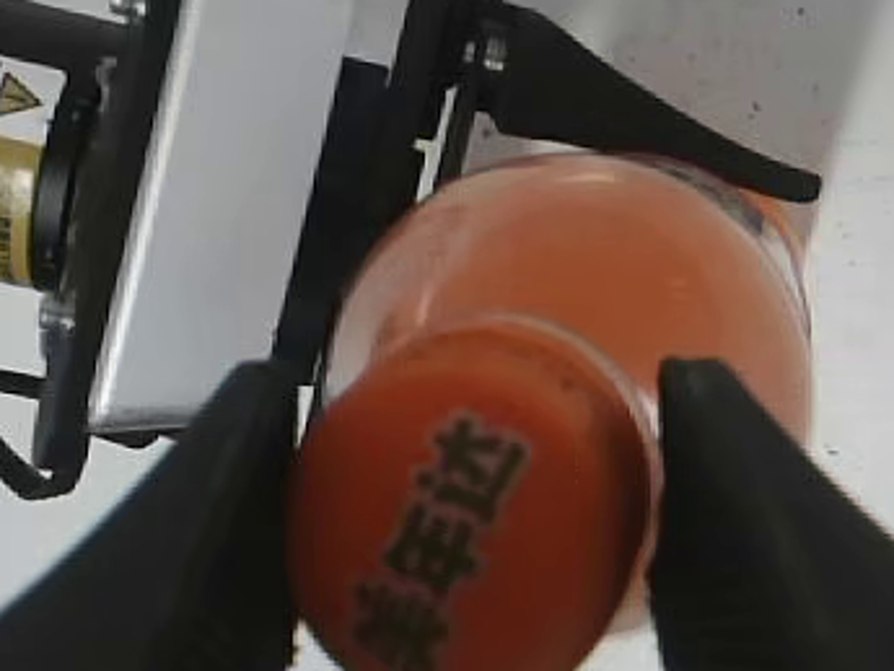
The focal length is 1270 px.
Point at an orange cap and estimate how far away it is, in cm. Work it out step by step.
Position in the image: (470, 506)
Endpoints: (333, 654), (608, 380)
Size in pixels = sqrt((608 - 333)^2 + (654 - 380)^2) = 388 px
Real size: about 3.1 cm
Depth = focal length * real size / size in pixels = 1270 * 3.1 / 388 = 10.1 cm
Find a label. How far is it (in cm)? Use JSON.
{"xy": [14, 94], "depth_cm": 22.5}
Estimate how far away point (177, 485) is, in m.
0.093
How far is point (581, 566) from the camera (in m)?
0.098
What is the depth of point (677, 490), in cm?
10.6
